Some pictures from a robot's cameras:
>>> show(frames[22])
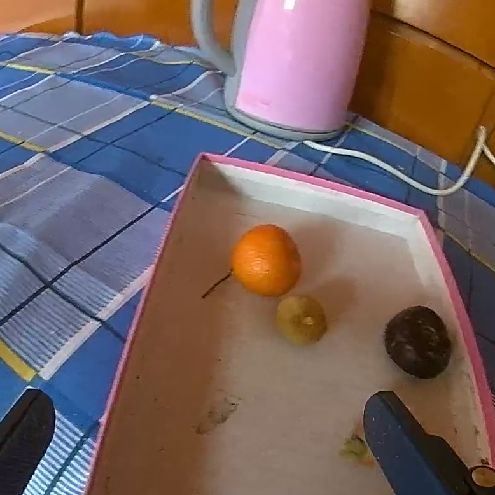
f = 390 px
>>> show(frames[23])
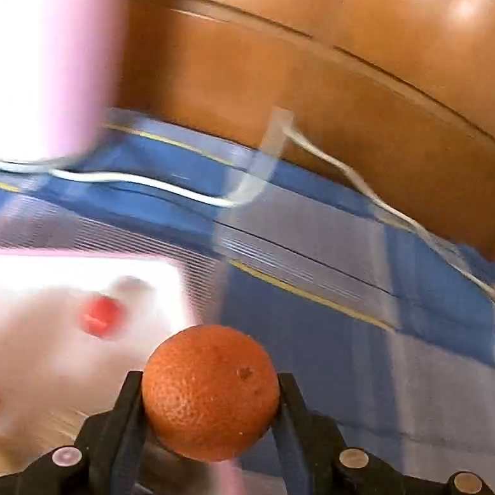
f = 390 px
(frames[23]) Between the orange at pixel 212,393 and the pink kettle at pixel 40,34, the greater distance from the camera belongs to the pink kettle.
